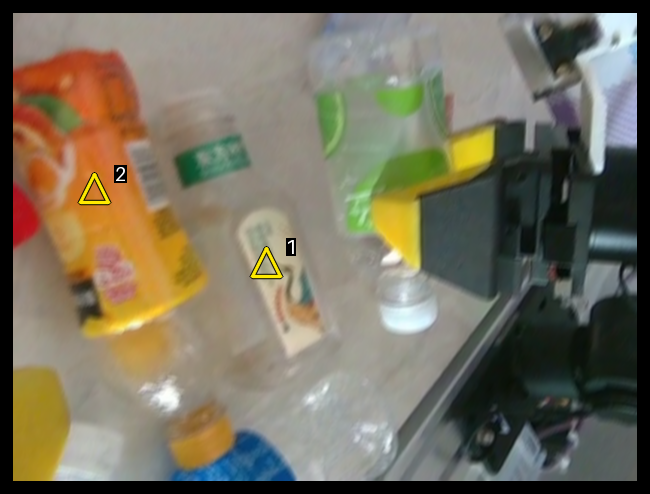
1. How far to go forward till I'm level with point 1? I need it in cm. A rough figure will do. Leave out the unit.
19
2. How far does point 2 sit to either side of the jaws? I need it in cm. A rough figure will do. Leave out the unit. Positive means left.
+11
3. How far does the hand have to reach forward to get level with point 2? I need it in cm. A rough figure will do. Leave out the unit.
16
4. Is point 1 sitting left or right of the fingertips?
left
